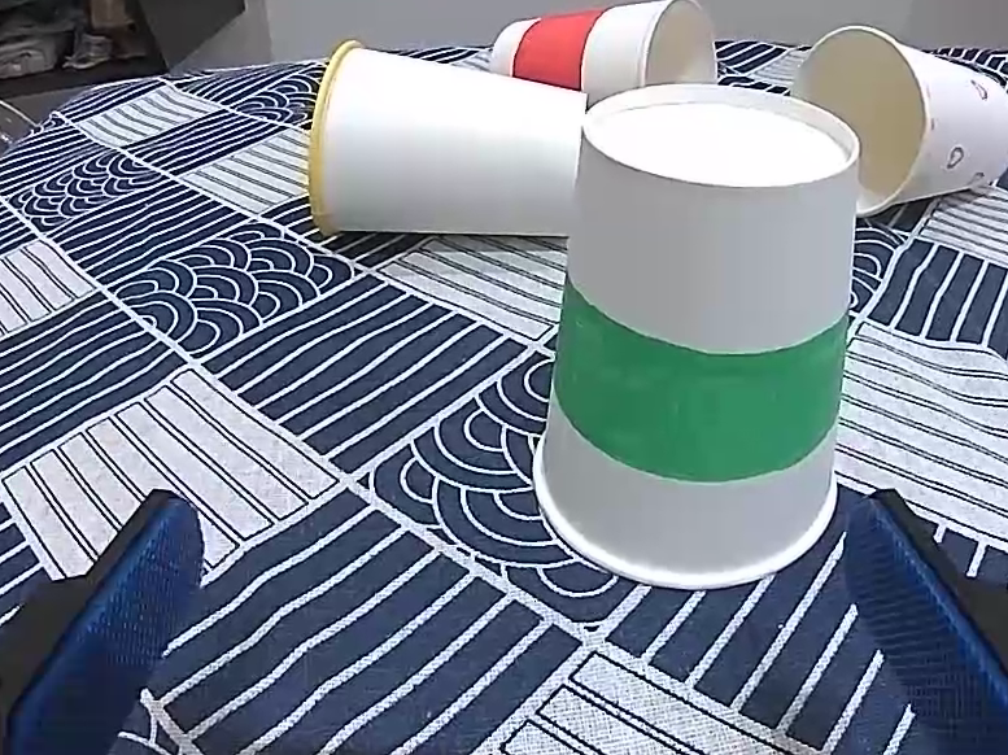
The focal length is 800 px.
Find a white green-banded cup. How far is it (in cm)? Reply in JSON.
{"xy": [684, 462], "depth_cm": 15.0}
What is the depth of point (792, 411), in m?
0.147
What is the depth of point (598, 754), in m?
0.129
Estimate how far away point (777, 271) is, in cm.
13.2
